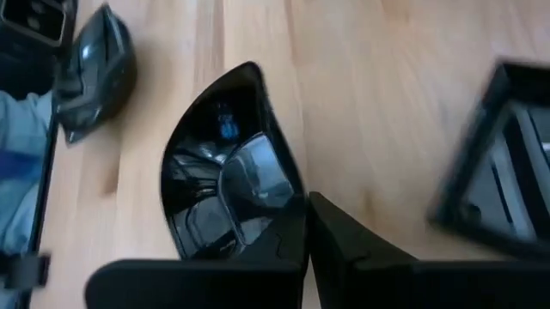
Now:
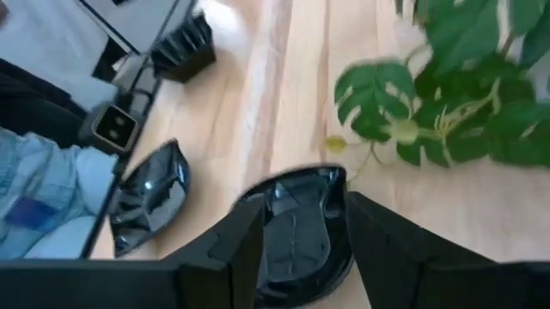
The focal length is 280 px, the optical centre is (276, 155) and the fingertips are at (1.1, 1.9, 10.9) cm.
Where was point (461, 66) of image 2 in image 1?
out of view
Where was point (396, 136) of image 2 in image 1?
out of view
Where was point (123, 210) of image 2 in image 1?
[62, 97]
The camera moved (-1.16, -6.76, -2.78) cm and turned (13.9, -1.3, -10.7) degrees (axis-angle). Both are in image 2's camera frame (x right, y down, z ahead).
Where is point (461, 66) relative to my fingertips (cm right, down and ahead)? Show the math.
In image 1: out of view, so can't triangulate
Depth ≈ 12.7 cm
Right of the camera = (x − centre x) × depth / focal length = (461 − 276) × 12.7 / 280 = 8.4 cm
Down from the camera = (y − centre y) × depth / focal length = (66 − 155) × 12.7 / 280 = -4.0 cm
From the fingertips = (right, down, depth) − fingertips = (8.4, -4.0, 12.7) − (1.1, 1.9, 10.9) = (7.3, -5.9, 1.8) cm
Would closing now pinch that exact spot? no
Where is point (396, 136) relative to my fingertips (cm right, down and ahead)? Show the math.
In image 1: out of view, so can't triangulate
Depth ≈ 16.0 cm
Right of the camera = (x − centre x) × depth / focal length = (396 − 276) × 16.0 / 280 = 6.9 cm
Down from the camera = (y − centre y) × depth / focal length = (136 − 155) × 16.0 / 280 = -1.1 cm
From the fingertips = (right, down, depth) − fingertips = (6.9, -1.1, 16.0) − (1.1, 1.9, 10.9) = (5.8, -3.0, 5.1) cm
Would closing now pinch that exact spot? no
